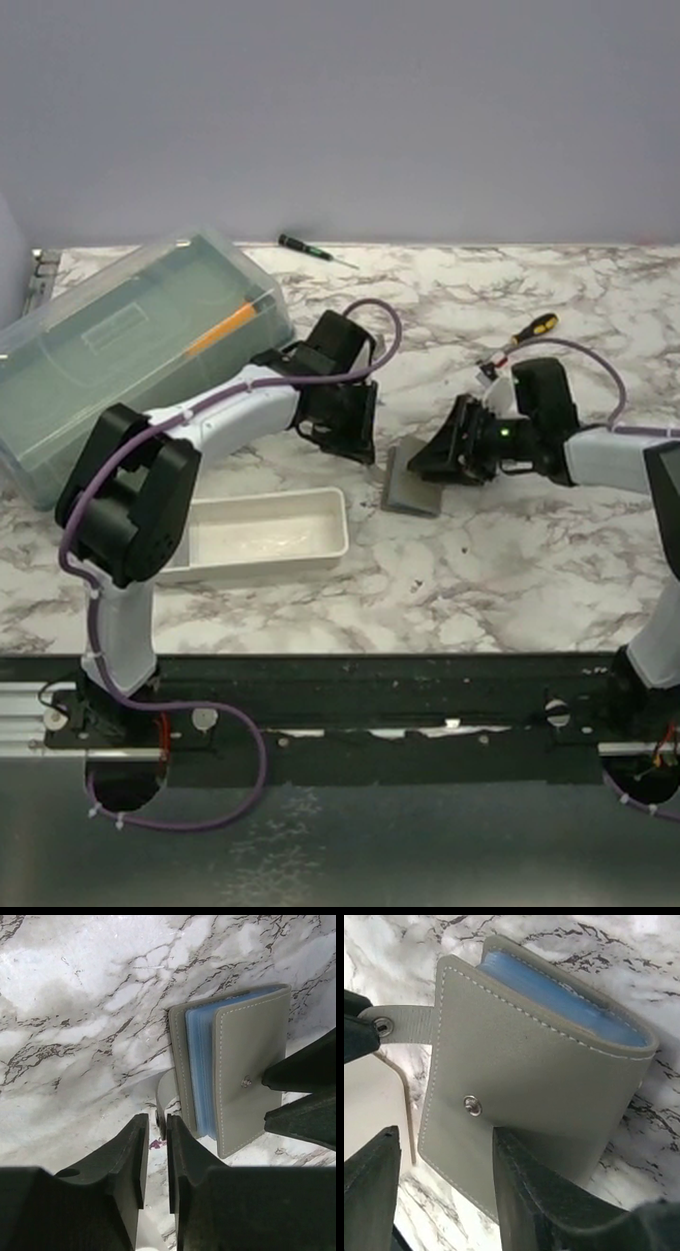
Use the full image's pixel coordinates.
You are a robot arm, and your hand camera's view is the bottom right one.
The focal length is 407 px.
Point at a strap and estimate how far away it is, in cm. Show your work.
Pixel: (407, 1023)
Edge pixels: (395, 1044), (396, 1005)
Span in pixels = √((396 - 395)² + (1044 - 1005)²) = 39 px
Actual span ≈ 1.7 cm
Distance = focal length · actual span / span in pixels = 407 · 1.7 / 39 = 17.7 cm
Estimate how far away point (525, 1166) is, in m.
0.10
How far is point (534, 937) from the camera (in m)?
0.14
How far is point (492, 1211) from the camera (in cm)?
16.6
